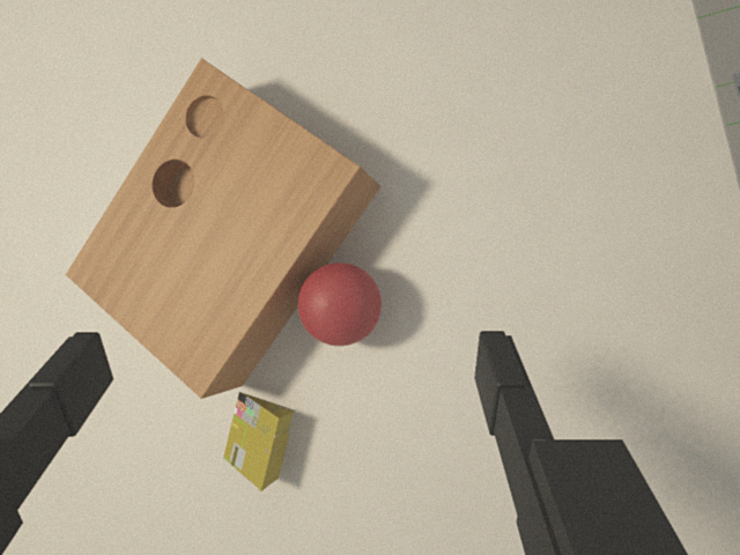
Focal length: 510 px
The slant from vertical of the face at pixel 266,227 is 90°.
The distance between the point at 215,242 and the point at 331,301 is 8.2 cm.
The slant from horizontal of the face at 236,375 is 90°.
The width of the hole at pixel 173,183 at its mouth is 3.0 cm.
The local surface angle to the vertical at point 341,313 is 66°.
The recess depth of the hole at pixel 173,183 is 1.6 cm.
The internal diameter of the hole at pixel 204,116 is 2.7 cm.
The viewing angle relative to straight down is 15°.
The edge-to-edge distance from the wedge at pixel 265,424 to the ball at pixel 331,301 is 5.6 cm.
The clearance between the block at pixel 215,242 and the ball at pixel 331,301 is 0.5 cm.
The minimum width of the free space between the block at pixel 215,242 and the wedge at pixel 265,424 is 0.4 cm.
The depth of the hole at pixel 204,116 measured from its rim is 0.5 cm.
